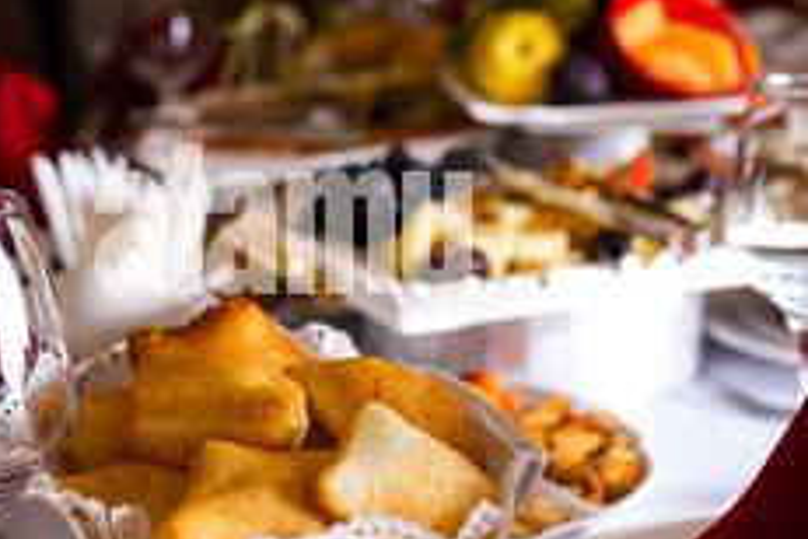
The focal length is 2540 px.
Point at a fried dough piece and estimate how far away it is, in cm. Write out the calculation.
Position in the image: (390, 393)
Endpoints: (292, 372), (477, 425)
Size in the image = sqrt((477 - 292)^2 + (425 - 372)^2) = 192 px
True size ≈ 6.7 cm
Depth = focal length * true size / size in the image = 2540 * 6.7 / 192 = 88.6 cm
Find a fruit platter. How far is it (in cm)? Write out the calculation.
Position in the image: (599, 36)
Endpoints: (449, 43), (750, 36)
Size in the image = sqrt((750 - 449)^2 + (43 - 36)^2) = 301 px
True size ≈ 19.4 cm
Depth = focal length * true size / size in the image = 2540 * 19.4 / 301 = 163.7 cm
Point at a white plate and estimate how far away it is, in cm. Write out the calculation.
Position in the image: (288, 155)
Endpoints: (134, 155), (480, 138)
Size in the image = sqrt((480 - 134)^2 + (155 - 138)^2) = 346 px
True size ≈ 22.1 cm
Depth = focal length * true size / size in the image = 2540 * 22.1 / 346 = 162.2 cm
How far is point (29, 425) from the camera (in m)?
0.829
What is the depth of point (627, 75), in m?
1.606
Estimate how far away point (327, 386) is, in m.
0.887
